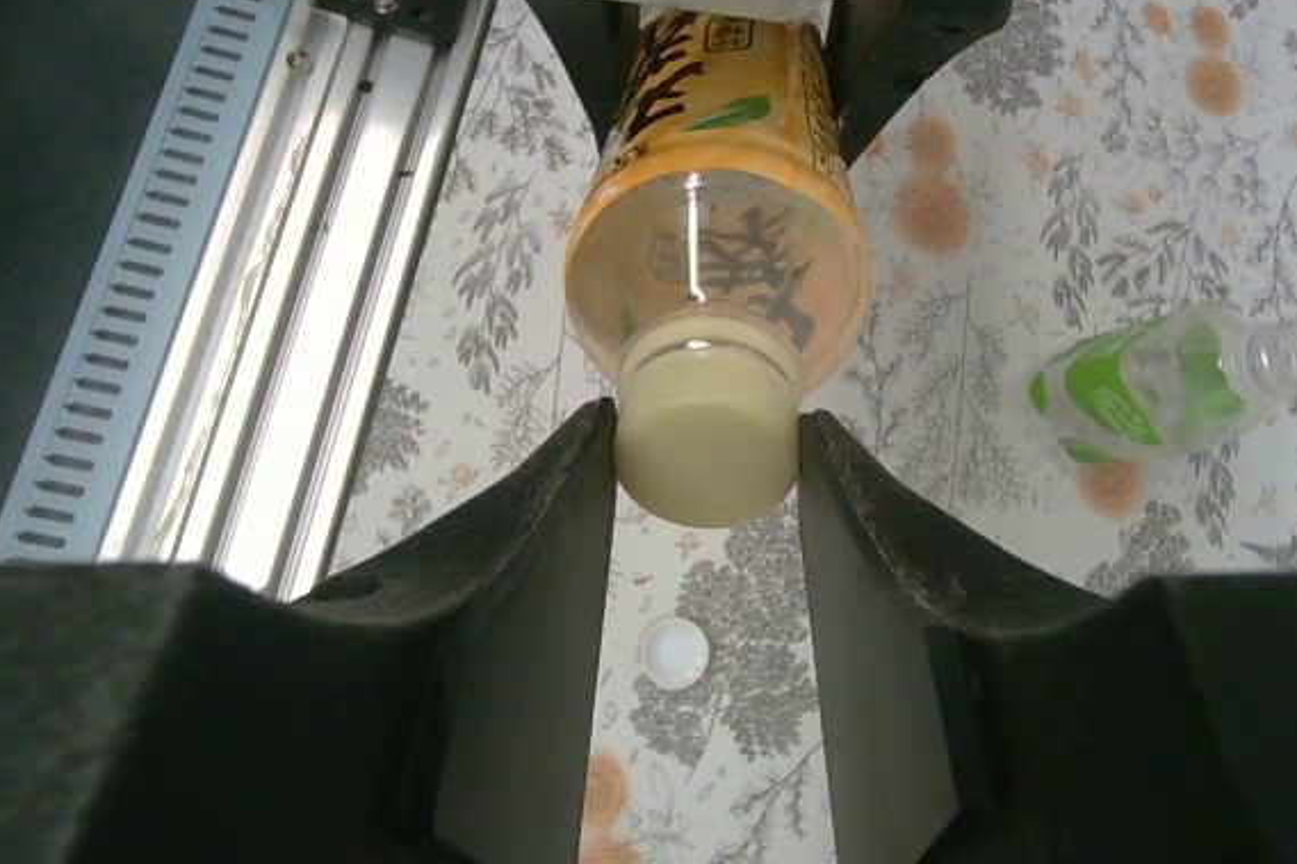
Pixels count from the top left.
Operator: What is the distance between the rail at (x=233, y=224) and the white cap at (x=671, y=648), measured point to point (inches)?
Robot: 11.2 inches.
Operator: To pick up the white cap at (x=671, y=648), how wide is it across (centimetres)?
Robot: 3.2 centimetres.
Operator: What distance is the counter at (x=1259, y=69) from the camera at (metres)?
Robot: 0.570 metres.
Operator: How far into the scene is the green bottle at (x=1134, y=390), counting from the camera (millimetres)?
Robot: 388 millimetres.
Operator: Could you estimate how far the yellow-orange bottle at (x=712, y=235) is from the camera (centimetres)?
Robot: 15.9 centimetres.
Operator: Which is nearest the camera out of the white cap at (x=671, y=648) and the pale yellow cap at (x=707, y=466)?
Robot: The pale yellow cap.
